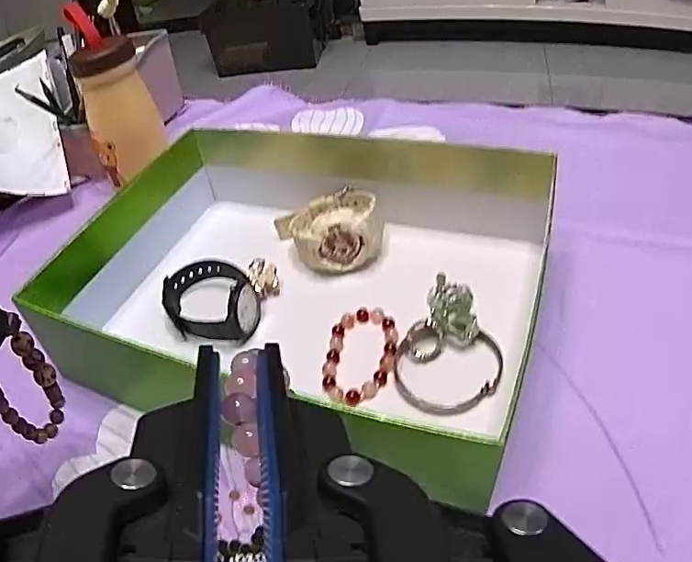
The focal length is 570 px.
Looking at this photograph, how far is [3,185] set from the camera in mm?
440

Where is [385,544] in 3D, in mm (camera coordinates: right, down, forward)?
(6, 34, 67)

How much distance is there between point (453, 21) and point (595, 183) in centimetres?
153.0

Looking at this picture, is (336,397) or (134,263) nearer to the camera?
(336,397)

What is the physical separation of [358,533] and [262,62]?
1.917m

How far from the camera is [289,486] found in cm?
8.1

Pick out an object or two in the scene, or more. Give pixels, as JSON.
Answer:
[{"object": "pale pink-purple bead bracelet", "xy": [247, 410]}]

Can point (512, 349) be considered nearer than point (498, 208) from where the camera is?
Yes

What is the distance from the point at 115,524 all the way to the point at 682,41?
205.5cm

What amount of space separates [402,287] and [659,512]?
8.39 inches

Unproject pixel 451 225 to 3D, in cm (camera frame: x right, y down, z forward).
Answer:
(7.4, -3.8, 39.2)

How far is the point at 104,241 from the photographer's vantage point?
0.352 meters

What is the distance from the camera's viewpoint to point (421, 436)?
0.209 m

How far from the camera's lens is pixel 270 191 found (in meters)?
0.433

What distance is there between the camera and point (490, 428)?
281mm

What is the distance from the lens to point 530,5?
1.604 m

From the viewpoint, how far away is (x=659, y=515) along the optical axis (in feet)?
0.751

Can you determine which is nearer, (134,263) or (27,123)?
(134,263)
